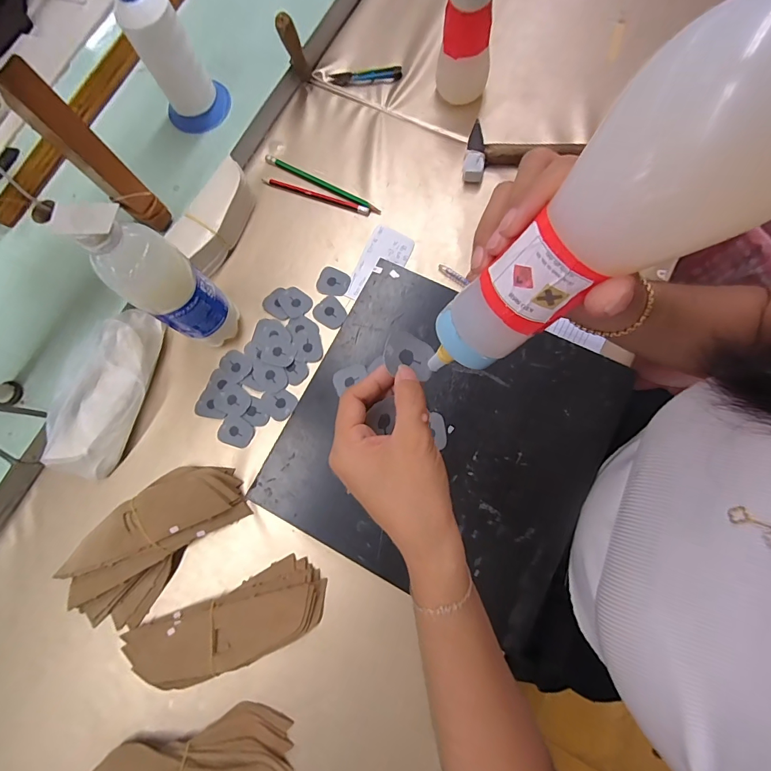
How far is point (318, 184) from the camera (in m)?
0.511
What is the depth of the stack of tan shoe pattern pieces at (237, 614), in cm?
40.4
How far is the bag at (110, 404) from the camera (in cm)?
45.0
